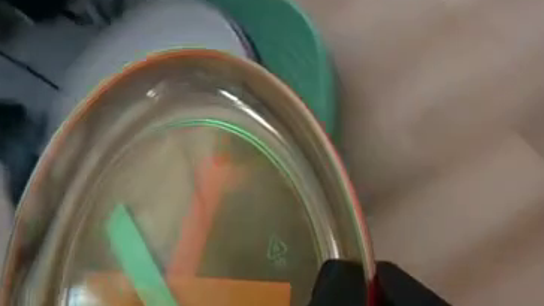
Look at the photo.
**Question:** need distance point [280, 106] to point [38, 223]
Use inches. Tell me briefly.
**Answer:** 3.9 inches

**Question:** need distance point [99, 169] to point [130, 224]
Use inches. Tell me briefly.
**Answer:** 1.0 inches

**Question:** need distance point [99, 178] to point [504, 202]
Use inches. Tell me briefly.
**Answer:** 8.2 inches

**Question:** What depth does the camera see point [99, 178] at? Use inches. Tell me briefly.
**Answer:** Close to 6.8 inches.

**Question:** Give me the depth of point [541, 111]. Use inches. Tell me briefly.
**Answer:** It's about 10.5 inches away.

